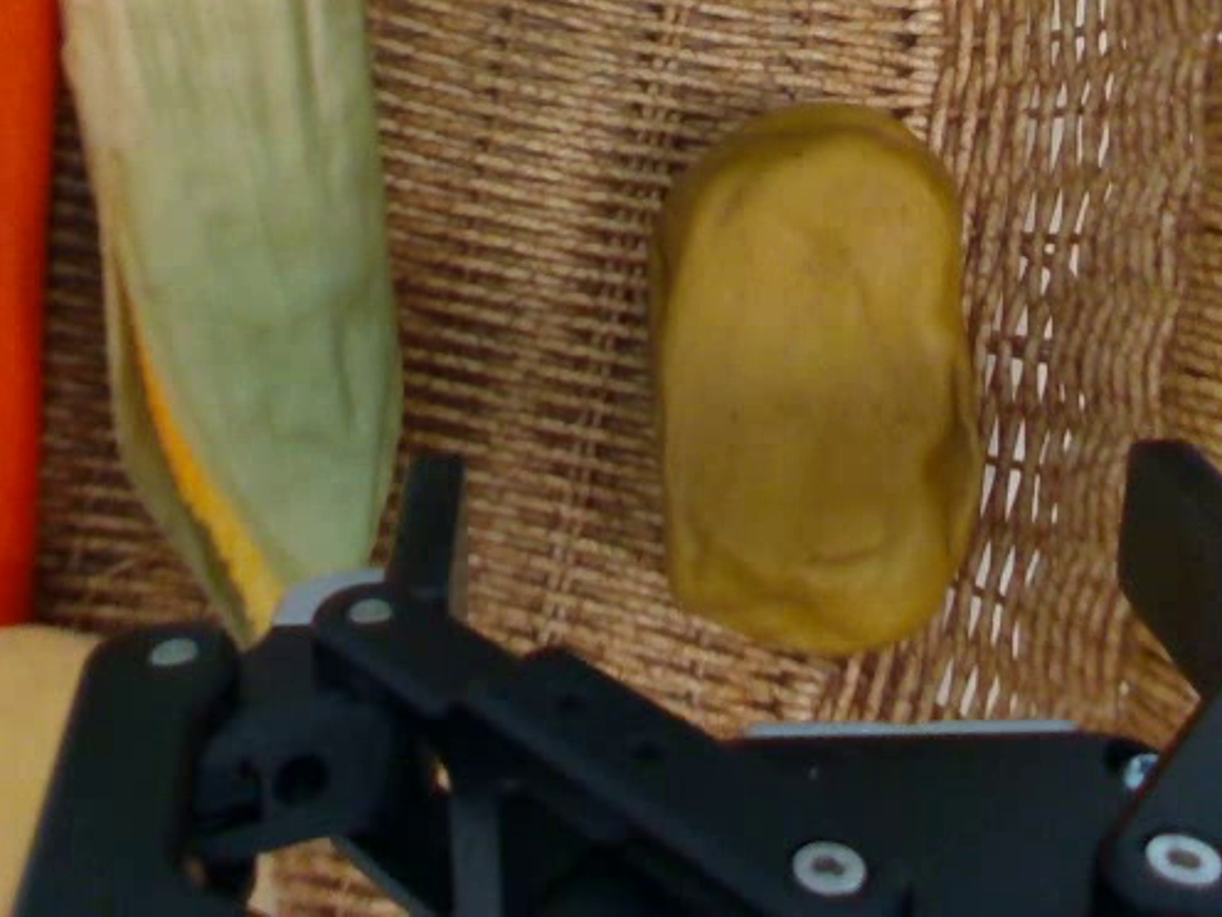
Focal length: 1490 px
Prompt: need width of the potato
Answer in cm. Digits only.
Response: 5.1

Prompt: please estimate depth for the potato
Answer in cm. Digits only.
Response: 23.7

